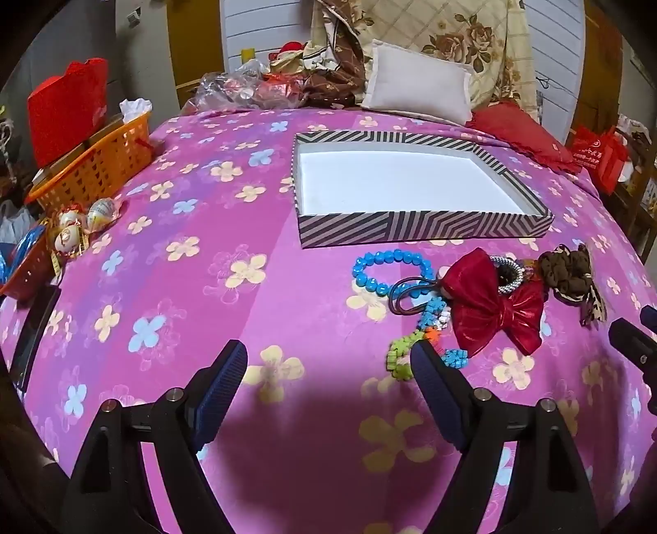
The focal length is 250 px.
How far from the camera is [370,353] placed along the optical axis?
0.542 ft

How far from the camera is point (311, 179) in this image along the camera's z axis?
31.1 centimetres

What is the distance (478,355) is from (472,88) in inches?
42.75

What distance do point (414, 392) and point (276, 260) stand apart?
0.511 ft

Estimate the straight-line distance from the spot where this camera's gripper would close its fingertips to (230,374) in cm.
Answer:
5.5

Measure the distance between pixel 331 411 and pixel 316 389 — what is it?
0.018m

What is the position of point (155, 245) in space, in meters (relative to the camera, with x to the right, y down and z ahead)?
(-0.200, -0.036, 0.240)

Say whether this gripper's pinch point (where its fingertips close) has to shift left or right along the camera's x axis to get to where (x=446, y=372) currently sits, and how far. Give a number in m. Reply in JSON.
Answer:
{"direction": "right", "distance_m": 0.043}

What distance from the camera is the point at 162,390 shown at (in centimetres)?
14.1

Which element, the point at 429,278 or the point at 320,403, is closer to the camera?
the point at 320,403

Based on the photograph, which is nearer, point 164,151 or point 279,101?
point 164,151

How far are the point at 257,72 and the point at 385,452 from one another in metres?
1.104

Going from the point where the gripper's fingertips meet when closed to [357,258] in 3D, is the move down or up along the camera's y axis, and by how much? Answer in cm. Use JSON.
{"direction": "up", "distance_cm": 4.9}

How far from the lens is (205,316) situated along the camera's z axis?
0.183m

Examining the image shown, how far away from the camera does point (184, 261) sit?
223 mm

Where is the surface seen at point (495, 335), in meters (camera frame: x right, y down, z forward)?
(0.135, 0.049, 0.169)

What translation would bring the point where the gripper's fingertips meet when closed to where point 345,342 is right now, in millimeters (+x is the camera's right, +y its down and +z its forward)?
(12, 11, 40)

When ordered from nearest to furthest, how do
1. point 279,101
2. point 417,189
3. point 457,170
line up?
1. point 417,189
2. point 457,170
3. point 279,101

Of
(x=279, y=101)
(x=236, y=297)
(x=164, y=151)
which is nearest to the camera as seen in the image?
(x=236, y=297)

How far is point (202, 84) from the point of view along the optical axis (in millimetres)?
564

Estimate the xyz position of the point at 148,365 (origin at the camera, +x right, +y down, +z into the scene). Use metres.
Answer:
(-0.140, 0.070, 0.152)

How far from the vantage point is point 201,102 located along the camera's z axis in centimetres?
61.4

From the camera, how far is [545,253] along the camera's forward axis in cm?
19.8

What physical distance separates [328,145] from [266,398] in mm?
359

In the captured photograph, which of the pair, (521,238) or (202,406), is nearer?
(202,406)

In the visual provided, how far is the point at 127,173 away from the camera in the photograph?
0.367 meters

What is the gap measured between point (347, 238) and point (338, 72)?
830 mm
